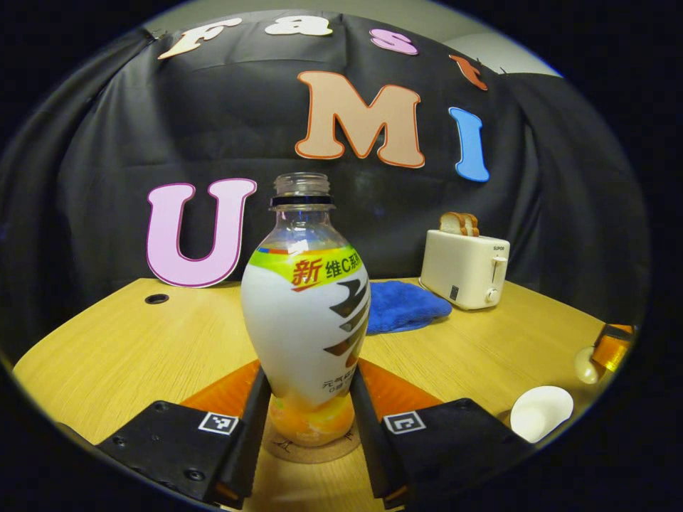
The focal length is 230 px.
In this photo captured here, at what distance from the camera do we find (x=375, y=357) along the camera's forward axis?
0.259 meters

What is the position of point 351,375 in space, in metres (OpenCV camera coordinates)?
(0.007, 0.071, 0.104)

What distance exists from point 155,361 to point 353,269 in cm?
28.2

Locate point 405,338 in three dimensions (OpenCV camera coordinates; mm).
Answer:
(96, 135, 304)

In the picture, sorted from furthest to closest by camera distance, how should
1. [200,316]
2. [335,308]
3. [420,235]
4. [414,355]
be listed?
[420,235], [200,316], [414,355], [335,308]

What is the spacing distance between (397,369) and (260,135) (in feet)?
1.871

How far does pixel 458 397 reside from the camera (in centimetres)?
17.1

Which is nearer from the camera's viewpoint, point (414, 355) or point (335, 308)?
point (335, 308)

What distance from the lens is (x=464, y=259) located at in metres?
0.393

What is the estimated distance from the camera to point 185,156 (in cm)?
39.9

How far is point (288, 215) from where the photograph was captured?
0.090m

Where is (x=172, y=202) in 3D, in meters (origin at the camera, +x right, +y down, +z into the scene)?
(-0.397, -0.152, 0.420)

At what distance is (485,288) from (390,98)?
1.903 ft

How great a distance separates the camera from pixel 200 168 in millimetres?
421

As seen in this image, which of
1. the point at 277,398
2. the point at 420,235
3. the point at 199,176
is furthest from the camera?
the point at 420,235

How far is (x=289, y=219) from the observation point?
0.295 feet

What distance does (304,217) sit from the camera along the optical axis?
9.1 centimetres

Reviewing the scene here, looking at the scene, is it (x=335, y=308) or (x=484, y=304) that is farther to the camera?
(x=484, y=304)

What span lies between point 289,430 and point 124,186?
26.78 inches

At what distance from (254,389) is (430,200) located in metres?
0.618

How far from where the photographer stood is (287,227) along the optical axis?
0.292ft

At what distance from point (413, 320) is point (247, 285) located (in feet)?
1.009
